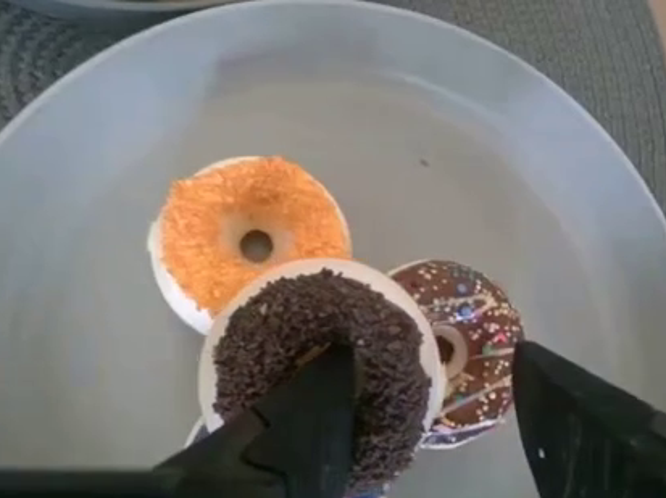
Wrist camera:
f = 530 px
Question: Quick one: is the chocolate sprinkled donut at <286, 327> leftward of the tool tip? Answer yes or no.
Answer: yes

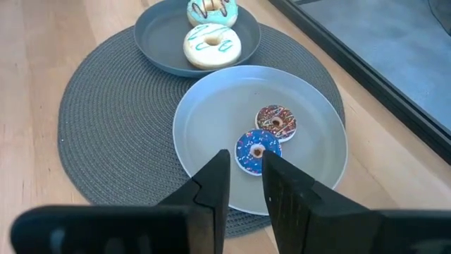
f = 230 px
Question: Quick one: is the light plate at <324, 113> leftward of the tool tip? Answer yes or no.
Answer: no

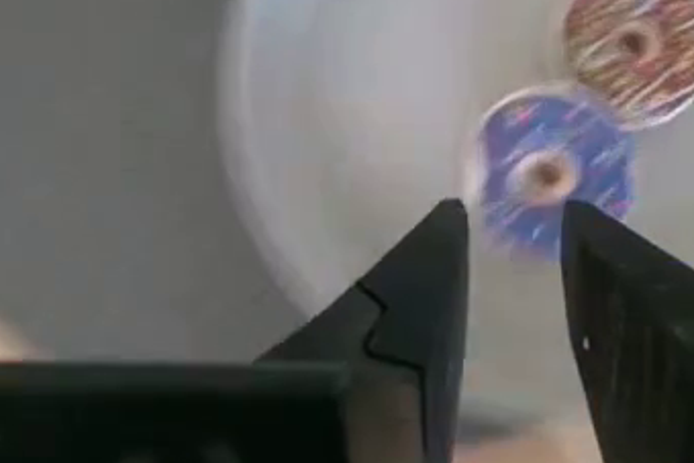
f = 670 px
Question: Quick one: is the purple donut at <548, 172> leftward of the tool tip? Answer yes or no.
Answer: no

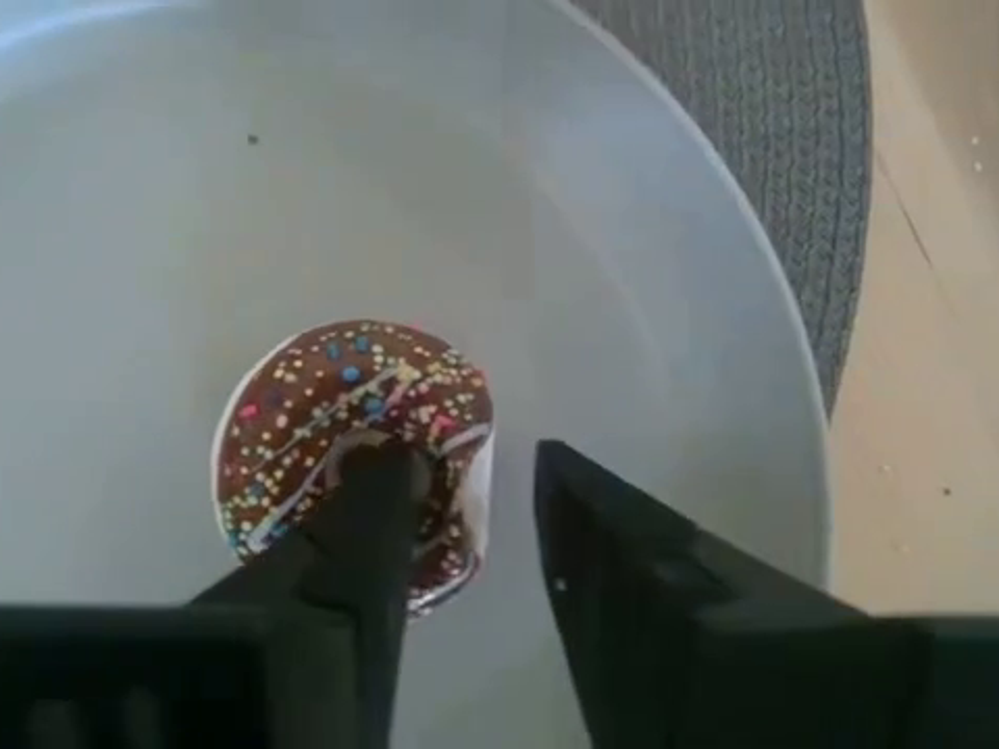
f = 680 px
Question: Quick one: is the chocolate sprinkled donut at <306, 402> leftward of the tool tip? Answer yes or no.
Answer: yes

